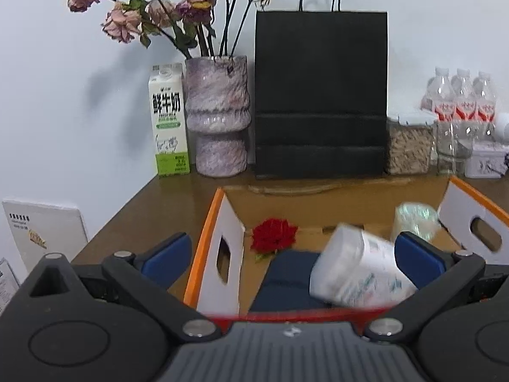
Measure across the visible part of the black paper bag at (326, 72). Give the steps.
Actual size ≈ 25.1 cm
Edges: (255, 72), (386, 72)
Size in the image = 386 − 255 = 131 px
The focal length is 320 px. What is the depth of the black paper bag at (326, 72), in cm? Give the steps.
Depth = focal length × actual size / size in the image = 320 × 25.1 / 131 = 61.3 cm
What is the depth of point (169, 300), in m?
0.068
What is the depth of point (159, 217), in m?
0.472
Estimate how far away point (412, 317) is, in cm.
6.3
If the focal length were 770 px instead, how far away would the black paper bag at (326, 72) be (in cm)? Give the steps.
Depth = focal length × actual size / size in the image = 770 × 25.1 / 131 = 147.5 cm
